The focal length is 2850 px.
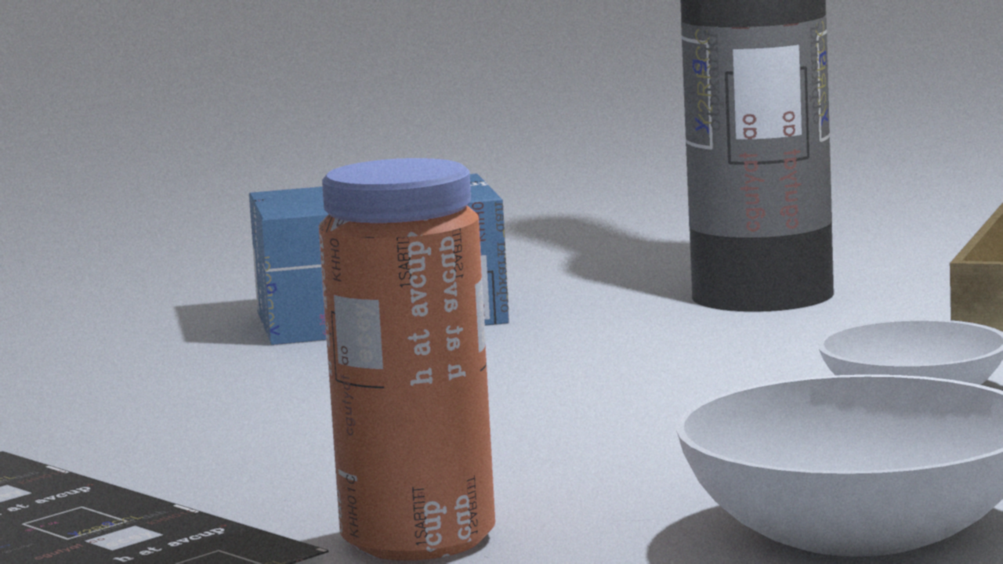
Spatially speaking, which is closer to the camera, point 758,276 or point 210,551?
point 210,551

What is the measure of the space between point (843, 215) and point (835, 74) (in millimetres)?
558

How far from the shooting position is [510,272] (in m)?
1.613

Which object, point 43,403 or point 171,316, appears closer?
point 43,403

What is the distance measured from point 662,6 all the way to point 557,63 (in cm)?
35.2

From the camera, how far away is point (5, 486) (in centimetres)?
121.3

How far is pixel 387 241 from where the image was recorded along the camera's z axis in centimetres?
108.1

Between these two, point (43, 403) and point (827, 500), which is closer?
point (827, 500)

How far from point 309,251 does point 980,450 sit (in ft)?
1.460

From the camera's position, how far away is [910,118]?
2.041m

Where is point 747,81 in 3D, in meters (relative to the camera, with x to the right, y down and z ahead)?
(0.127, -0.103, 1.462)

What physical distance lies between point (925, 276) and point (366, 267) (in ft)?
1.784

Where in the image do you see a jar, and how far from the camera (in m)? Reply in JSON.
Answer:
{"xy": [407, 358], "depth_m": 1.091}

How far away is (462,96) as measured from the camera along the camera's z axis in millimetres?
2250

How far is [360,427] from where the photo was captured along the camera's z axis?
43.42 inches

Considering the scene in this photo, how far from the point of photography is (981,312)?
1.376 meters

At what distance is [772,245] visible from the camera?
148.1 cm

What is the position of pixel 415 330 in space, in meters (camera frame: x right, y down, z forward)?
(-0.033, 0.019, 1.089)
